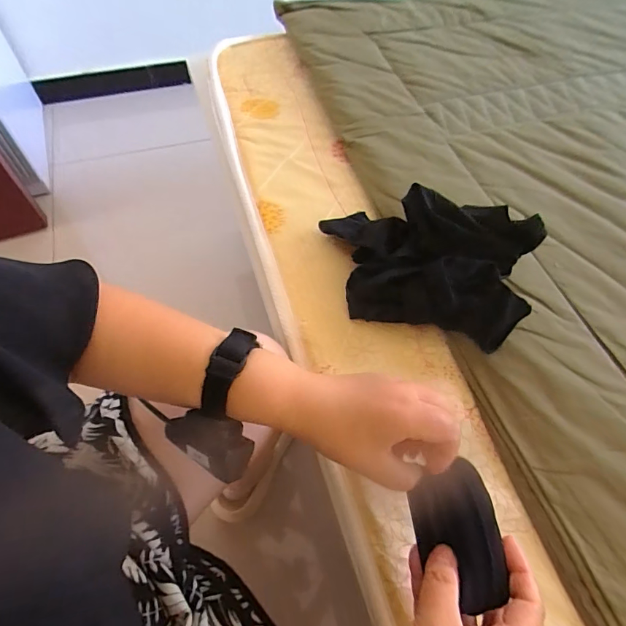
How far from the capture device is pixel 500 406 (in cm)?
43.5

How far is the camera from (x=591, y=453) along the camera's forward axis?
1.297ft

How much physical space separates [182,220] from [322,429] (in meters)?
1.095

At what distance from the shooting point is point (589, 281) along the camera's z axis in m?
0.503

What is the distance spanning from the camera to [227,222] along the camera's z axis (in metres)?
1.247

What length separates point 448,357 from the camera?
1.535 feet

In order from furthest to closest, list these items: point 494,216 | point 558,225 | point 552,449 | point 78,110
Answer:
point 78,110
point 558,225
point 494,216
point 552,449

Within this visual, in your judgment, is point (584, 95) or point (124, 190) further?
point (124, 190)

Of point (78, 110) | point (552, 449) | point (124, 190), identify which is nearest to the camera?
point (552, 449)

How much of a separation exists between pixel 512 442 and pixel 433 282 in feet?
0.603

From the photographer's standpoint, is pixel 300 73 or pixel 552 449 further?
pixel 300 73

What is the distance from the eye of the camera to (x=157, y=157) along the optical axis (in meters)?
1.274

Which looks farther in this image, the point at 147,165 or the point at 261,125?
the point at 147,165

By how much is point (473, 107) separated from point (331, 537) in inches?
43.24

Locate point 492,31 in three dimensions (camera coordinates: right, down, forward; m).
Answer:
(0.360, -0.566, 0.823)

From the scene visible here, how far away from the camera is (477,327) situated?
44.0 cm

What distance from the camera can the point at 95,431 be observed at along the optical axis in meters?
0.394

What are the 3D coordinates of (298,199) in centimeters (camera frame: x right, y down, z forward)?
(-2.2, -16.7, 60.1)

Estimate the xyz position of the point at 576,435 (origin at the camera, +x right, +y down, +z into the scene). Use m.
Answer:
(0.261, 0.122, 0.405)

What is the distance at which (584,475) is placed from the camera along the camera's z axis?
0.388m

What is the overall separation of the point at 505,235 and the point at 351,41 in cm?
57.8

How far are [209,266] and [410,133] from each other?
2.757ft

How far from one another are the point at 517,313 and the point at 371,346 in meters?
0.159
